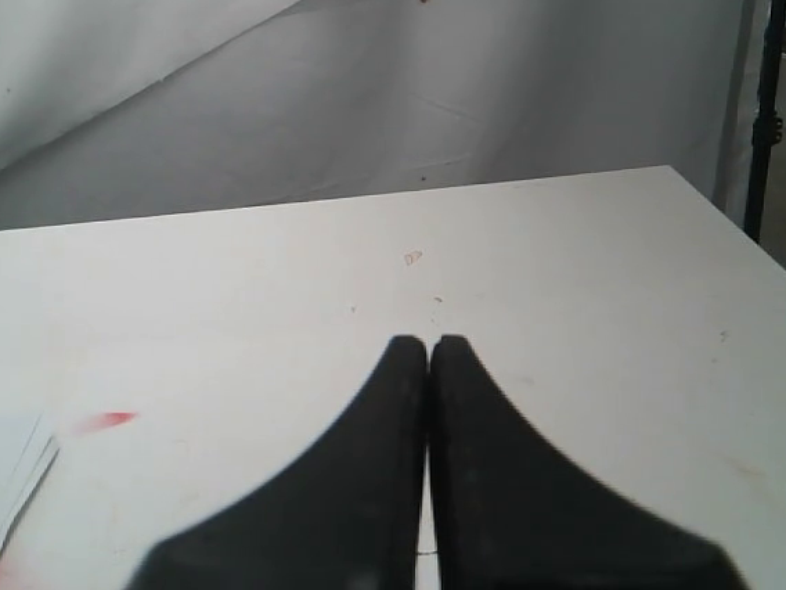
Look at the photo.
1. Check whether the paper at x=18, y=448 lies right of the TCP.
No.
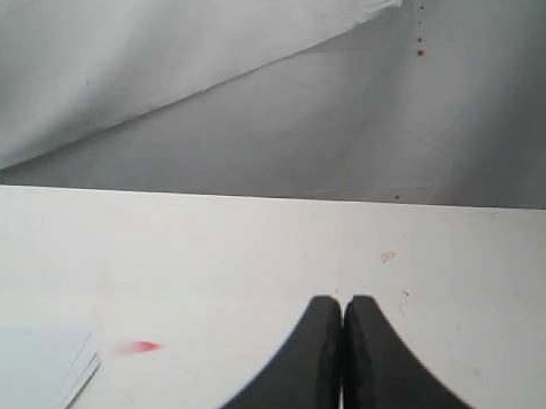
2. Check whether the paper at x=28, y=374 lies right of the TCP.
No.
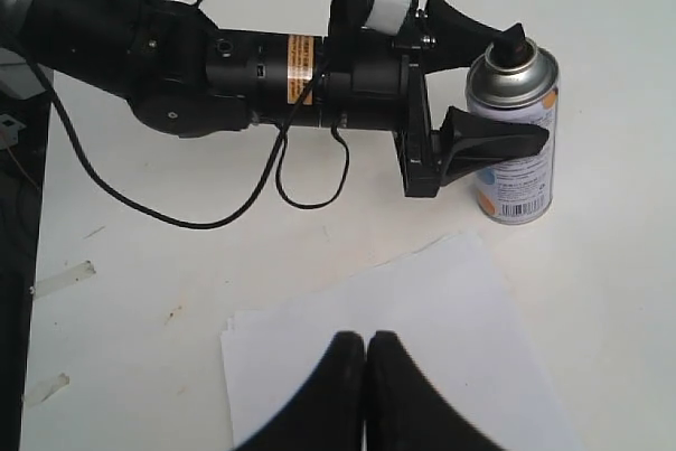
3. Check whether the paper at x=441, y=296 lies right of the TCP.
Yes.
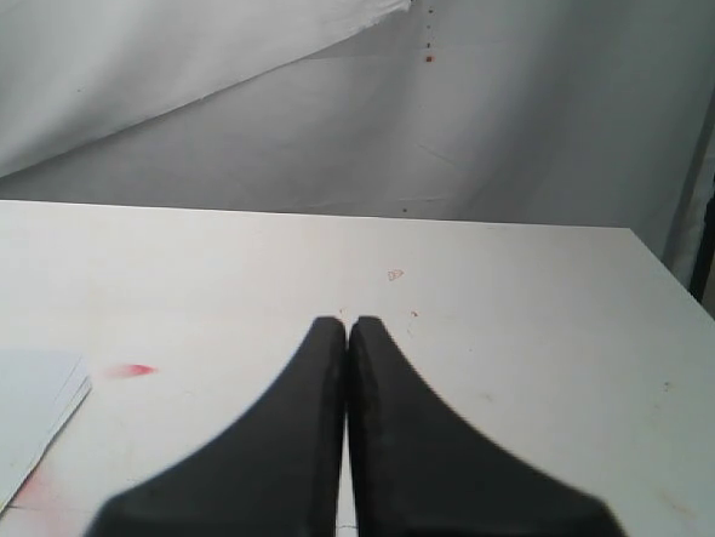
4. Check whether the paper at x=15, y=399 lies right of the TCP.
No.
